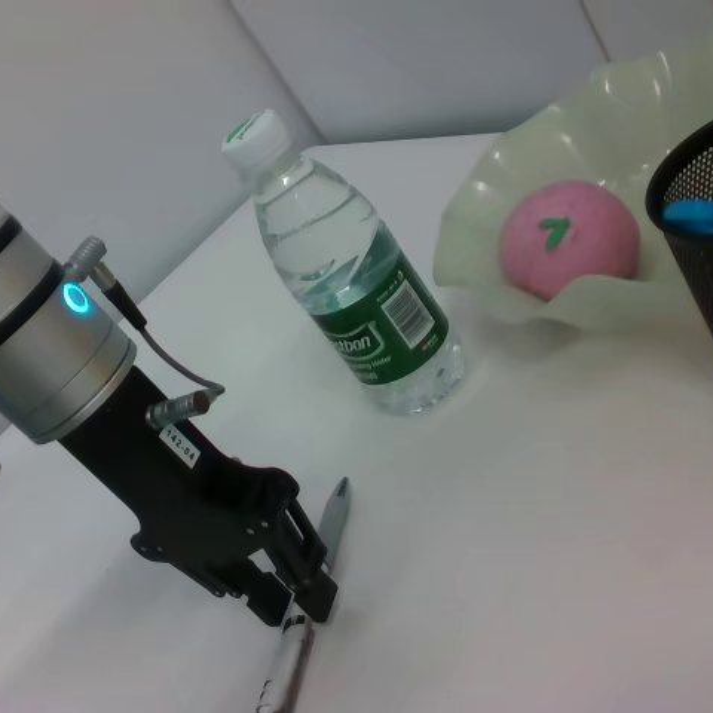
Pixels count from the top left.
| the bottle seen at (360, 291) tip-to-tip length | 181 mm |
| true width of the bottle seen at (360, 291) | 58 mm |
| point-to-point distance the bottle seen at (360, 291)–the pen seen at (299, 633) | 166 mm |
